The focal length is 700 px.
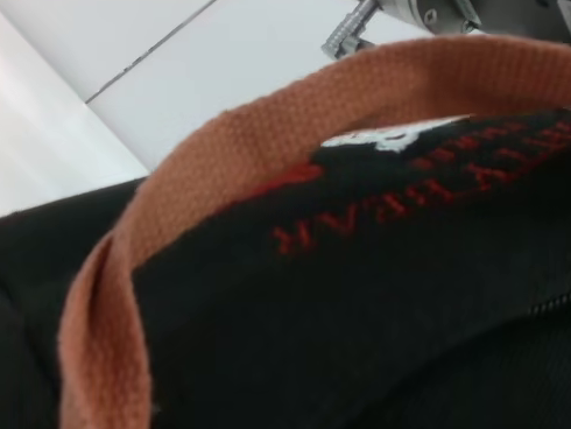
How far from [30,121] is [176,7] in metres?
0.202

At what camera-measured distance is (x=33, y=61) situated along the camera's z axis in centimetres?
65.0

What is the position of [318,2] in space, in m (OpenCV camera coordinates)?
(0.033, -0.207, 0.692)

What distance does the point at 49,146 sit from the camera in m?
0.555

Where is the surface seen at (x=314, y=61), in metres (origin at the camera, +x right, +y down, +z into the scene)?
(0.029, -0.155, 0.714)

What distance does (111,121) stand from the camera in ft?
2.358

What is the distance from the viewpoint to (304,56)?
2.335ft

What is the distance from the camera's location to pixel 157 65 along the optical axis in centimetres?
70.3

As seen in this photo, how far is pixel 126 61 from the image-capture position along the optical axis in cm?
69.8

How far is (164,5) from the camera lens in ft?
2.234

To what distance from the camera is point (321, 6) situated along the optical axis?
0.694m

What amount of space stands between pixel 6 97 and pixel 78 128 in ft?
0.323

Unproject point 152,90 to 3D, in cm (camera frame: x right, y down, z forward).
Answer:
(-13.3, -12.4, 71.1)

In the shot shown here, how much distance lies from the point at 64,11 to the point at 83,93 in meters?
0.079

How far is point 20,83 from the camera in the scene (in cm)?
58.8

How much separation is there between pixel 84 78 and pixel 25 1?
3.34 inches
